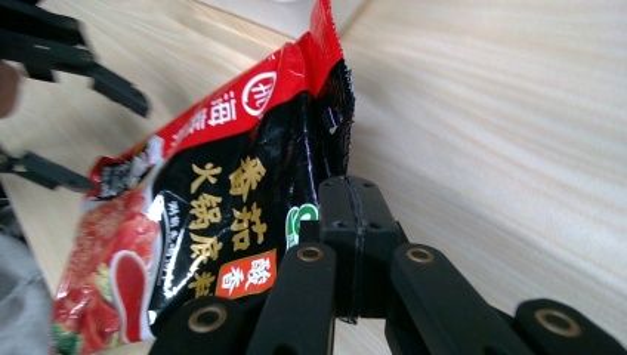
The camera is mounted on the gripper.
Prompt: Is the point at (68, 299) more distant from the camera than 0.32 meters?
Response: No.

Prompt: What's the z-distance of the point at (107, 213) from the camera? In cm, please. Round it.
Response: 20 centimeters.

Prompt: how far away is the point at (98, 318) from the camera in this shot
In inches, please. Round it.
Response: 7 inches.

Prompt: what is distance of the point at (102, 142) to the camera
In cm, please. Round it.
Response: 30 centimeters.

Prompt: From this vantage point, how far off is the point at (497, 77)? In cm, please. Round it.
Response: 18 centimeters.

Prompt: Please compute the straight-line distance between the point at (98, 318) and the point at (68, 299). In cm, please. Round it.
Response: 3 centimeters.

